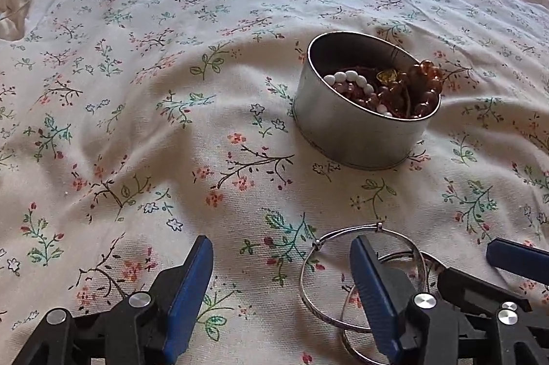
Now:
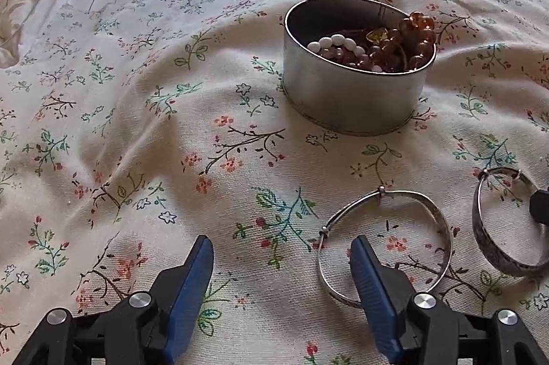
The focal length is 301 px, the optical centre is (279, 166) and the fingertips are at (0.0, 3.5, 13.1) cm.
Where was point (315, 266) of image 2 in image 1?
[315, 286]
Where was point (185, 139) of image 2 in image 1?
[198, 150]
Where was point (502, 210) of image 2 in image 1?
[477, 252]
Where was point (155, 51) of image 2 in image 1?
[169, 54]
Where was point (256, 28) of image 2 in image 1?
[272, 49]
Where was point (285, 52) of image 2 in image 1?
[302, 81]
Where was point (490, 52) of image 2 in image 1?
[487, 104]
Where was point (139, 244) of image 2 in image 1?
[149, 249]
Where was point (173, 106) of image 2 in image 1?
[188, 115]
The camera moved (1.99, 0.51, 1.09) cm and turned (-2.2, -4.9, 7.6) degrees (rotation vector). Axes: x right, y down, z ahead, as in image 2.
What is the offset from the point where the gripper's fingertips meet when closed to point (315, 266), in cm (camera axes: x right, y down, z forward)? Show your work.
In image 1: (315, 286)
Lens distortion: small
Corrected for the turn = (315, 286) rotated by (2.2, 4.9, -7.6) degrees = (356, 267)
Parallax in x = 356 - 315 = 41 px
Pixels from centre = 356 - 279 = 77 px
Depth = (focal length * move right - pixels from centre * move ahead) / parallax = (301 * 1.99 - 77 * 1.09) / 41 = (598.99 - 83.93) / 41 = 515.06 / 41 = 12.6 cm
Right of the camera ≈ 1.6 cm
Down from the camera ≈ 4.4 cm
From the fingertips = (right, down, depth) - fingertips = (1.6, 4.4, 12.6) - (0.0, 3.5, 13.1) = (1.6, 0.9, -0.5) cm
Would closing now pinch that exact spot? yes
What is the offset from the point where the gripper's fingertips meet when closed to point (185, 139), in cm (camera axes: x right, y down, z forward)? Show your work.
In image 1: (198, 150)
Lens distortion: small
Corrected for the turn = (198, 150) rotated by (2.2, 4.9, -7.6) degrees = (223, 148)
Parallax in x = 223 - 185 = 38 px
Pixels from centre = 223 - 279 = -56 px
Depth = (focal length * move right - pixels from centre * move ahead) / parallax = (301 * 1.99 - (-56) * 1.09) / 38 = (598.99 - (-61.04)) / 38 = 660.03 / 38 = 17.4 cm
Right of the camera ≈ -5.6 cm
Down from the camera ≈ -1.7 cm
From the fingertips = (right, down, depth) - fingertips = (-5.6, -1.7, 17.4) - (0.0, 3.5, 13.1) = (-5.6, -5.2, 4.3) cm
Would closing now pinch that exact spot? no
